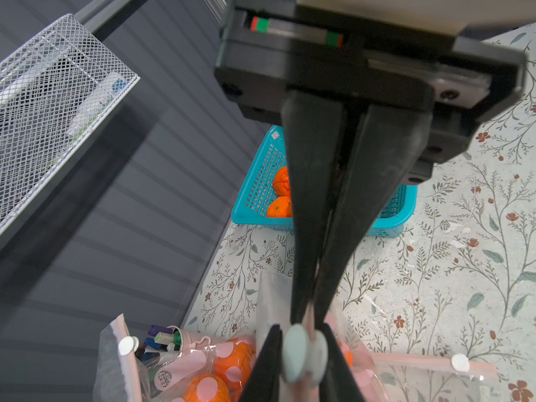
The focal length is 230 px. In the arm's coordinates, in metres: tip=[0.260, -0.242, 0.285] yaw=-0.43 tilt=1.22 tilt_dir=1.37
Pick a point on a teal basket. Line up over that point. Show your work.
Teal basket: pixel (256, 195)
Spot straight below the gripper: (422, 381)
Error right in the picture ≈ -0.232 m
Error up in the picture ≈ 0.324 m
Picture right, in the arm's axes = (cos(yaw), sin(yaw)) = (cos(-0.43), sin(-0.43)) = (0.909, -0.417)
Picture up, in the arm's axes = (-sin(yaw), cos(yaw)) = (0.417, 0.909)
Move = error right × picture right + error up × picture up = -0.232 × (0.909, -0.417) + 0.324 × (0.417, 0.909) = (-0.076, 0.391) m
New position = tip + move = (0.260, -0.242) + (-0.076, 0.391) = (0.184, 0.149) m
Distance to move = √((-0.076)² + 0.391²) = 0.398 m
Lined up to begin with (within 0.02 m)? 0.398 ≥ 0.02, so no
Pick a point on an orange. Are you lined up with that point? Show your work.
Orange: pixel (206, 395)
Spot straight below the gripper: (422, 381)
Error right in the picture ≈ -0.245 m
Error up in the picture ≈ -0.010 m
Picture right, in the arm's axes = (cos(yaw), sin(yaw)) = (cos(-0.43), sin(-0.43)) = (0.909, -0.417)
Picture up, in the arm's axes = (-sin(yaw), cos(yaw)) = (0.417, 0.909)
Move = error right × picture right + error up × picture up = -0.245 × (0.909, -0.417) + (-0.010) × (0.417, 0.909) = (-0.227, 0.093) m
New position = tip + move = (0.260, -0.242) + (-0.227, 0.093) = (0.033, -0.149) m
Distance to move = √((-0.227)² + 0.093²) = 0.245 m
Lined up (within 0.02 m)? 0.245 ≥ 0.02, so no
